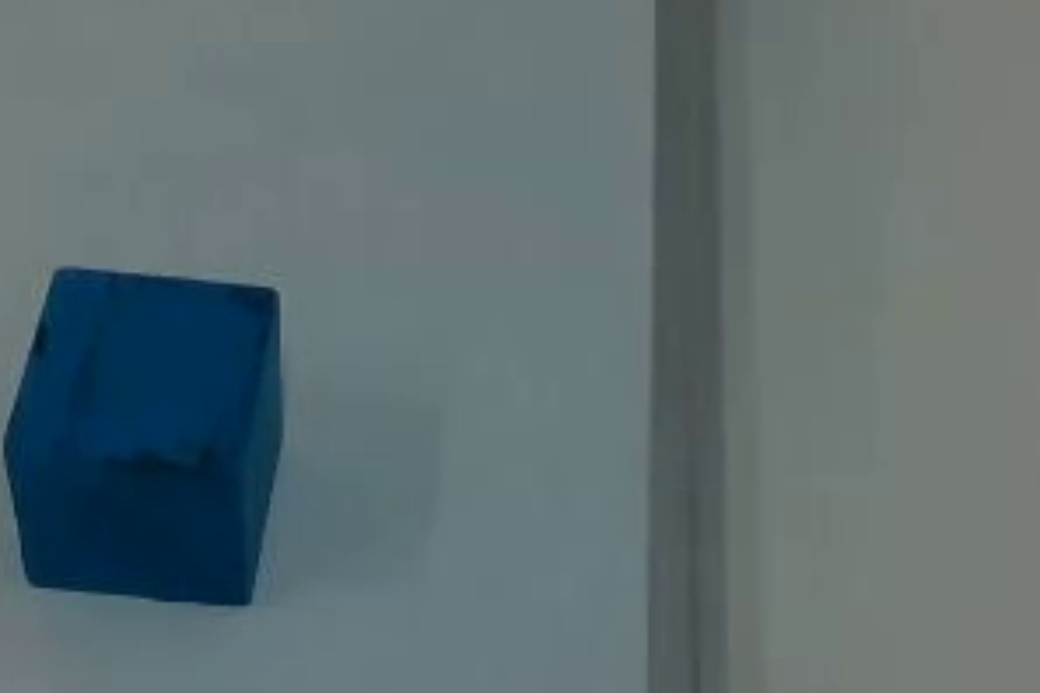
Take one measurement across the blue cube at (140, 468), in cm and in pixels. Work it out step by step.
Actual size: about 6.9 cm
Edges: (127, 598), (160, 277)
Size in the image = sqrt((160 - 127)^2 + (598 - 277)^2) = 323 px
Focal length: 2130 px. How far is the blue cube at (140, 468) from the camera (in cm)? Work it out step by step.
Depth = focal length * actual size / size in the image = 2130 * 6.9 / 323 = 45.5 cm
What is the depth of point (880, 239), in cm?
53.9
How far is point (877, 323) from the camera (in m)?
0.520
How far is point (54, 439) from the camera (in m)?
0.425
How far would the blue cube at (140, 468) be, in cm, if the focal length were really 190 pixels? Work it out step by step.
Depth = focal length * actual size / size in the image = 190 * 6.9 / 323 = 4.1 cm
